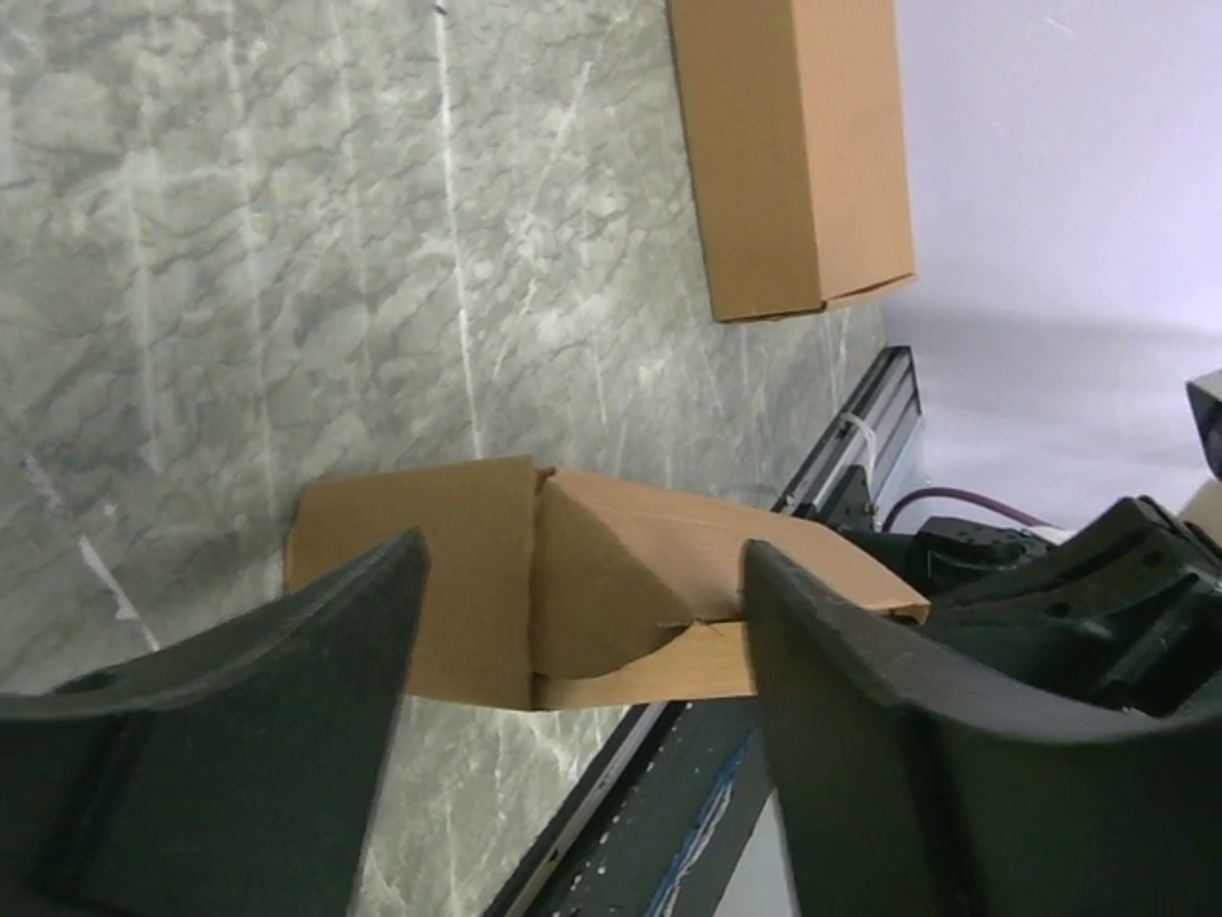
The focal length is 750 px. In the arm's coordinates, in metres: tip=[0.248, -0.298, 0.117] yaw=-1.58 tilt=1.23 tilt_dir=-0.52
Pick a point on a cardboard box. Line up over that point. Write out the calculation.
Cardboard box: at (583, 591)
Going straight down, the gripper lands at: (306, 541)
Error right in the image ≈ 0.010 m
Error up in the image ≈ -0.009 m
Image right, in the arm's axes = (cos(yaw), sin(yaw)) = (cos(-1.58), sin(-1.58)) = (-0.009, -1.000)
Image up, in the arm's axes = (-sin(yaw), cos(yaw)) = (1.000, -0.009)
Move = error right × image right + error up × image up = 0.010 × (-0.009, -1.000) + (-0.009) × (1.000, -0.009) = (-0.009, -0.010) m
Goal = tip + move = (0.248, -0.298) + (-0.009, -0.010) = (0.239, -0.308) m
Length of the move = √((-0.009)² + (-0.010)²) = 0.013 m
Lined up already (within 0.02 m)? 0.013 < 0.02, so yes
